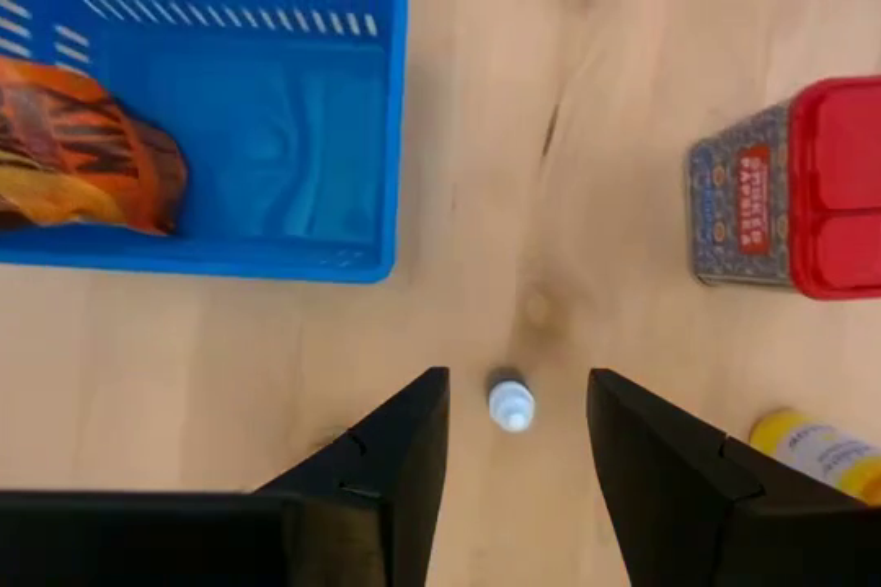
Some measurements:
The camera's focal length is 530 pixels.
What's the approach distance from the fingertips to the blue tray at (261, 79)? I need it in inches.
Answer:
5.9 in
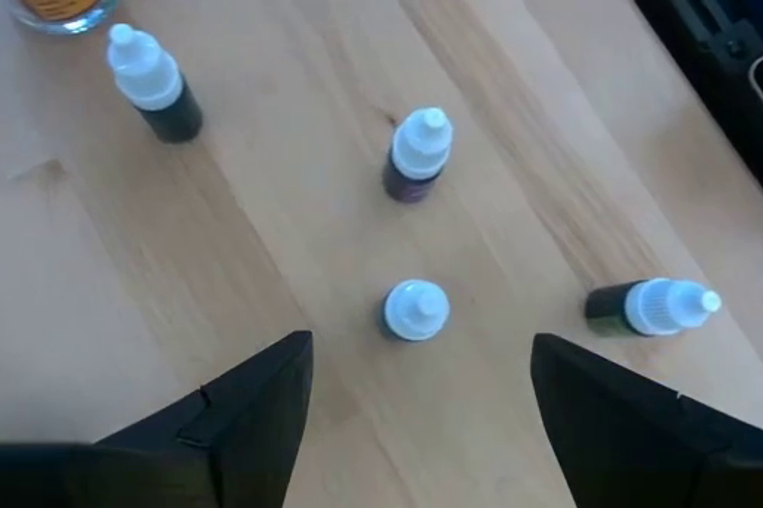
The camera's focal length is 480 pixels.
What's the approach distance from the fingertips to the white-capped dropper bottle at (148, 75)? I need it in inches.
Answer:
1.9 in
